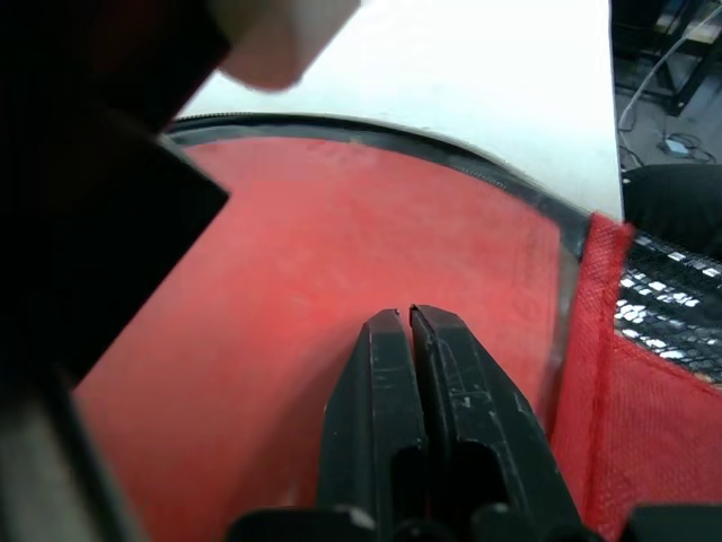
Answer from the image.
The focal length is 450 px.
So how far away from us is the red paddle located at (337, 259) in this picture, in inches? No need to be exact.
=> Around 5 in
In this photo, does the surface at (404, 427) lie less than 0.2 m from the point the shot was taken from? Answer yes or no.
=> Yes
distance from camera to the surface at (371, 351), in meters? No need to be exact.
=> Around 0.08 m
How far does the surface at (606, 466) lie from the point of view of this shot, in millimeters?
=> Around 92 mm
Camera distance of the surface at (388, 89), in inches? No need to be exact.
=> Around 9 in
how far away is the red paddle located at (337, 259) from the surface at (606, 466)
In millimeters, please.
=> Around 82 mm
